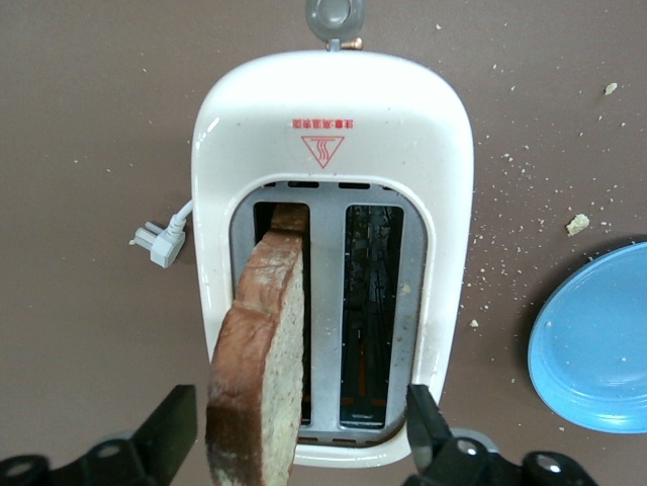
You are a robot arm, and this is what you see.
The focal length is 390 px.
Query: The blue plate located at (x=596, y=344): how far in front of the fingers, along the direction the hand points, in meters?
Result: About 0.193 m.
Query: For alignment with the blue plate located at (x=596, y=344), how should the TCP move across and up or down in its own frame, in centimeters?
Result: 26.0 cm to the right, 4.5 cm down.
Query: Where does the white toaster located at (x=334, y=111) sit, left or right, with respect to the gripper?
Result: Right.
